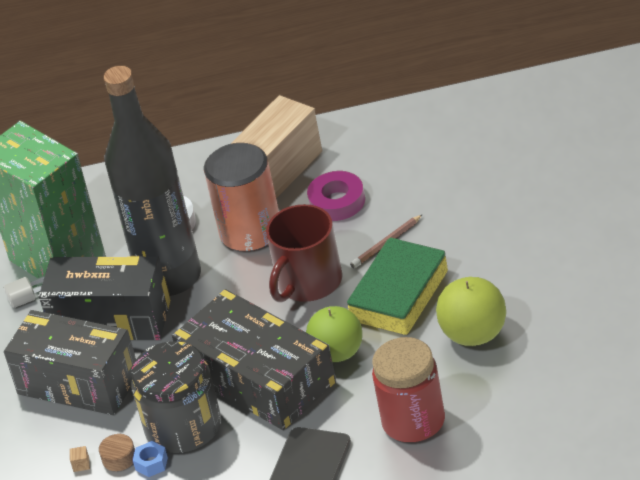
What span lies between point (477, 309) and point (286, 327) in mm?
209

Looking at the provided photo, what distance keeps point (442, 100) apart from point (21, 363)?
642 millimetres

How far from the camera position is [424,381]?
280.7 cm

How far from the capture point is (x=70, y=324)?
2.966 meters

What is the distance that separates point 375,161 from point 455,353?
34.1 cm

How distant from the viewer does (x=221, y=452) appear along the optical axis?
2.891m

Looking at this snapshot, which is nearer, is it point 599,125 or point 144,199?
point 144,199

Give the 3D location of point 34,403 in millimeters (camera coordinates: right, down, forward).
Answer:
(-317, 181, 2986)

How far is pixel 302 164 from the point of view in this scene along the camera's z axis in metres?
3.196

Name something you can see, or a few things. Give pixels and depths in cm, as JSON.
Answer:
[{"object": "block", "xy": [285, 139], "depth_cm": 314.8}]

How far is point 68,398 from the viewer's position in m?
2.965

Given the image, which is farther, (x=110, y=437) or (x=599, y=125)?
(x=599, y=125)

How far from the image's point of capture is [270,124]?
10.390 feet

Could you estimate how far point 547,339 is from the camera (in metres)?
2.942

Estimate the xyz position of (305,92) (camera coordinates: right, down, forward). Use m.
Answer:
(-0.024, -0.241, 4.400)

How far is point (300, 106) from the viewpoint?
3.183m

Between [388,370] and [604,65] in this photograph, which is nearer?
[388,370]

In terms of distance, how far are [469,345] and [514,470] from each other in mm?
180
